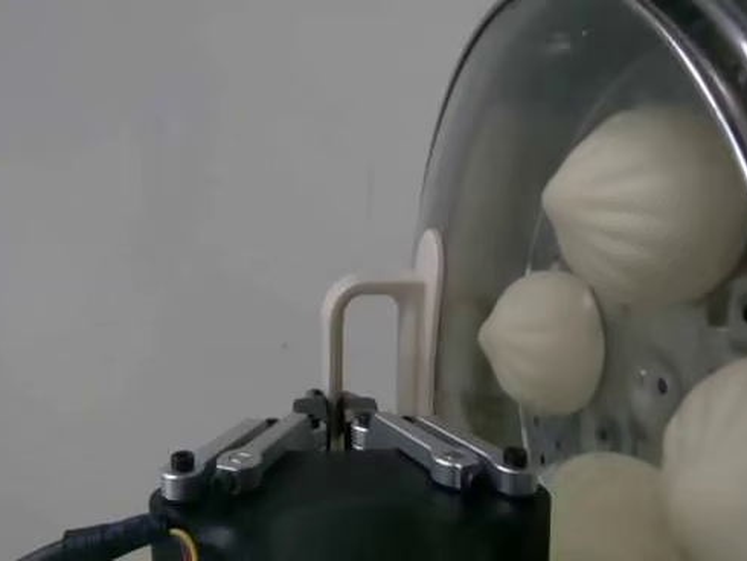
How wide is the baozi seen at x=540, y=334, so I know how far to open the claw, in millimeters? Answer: Looks like 58 millimeters.
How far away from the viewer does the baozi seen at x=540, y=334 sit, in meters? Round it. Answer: 0.25 meters, roughly.
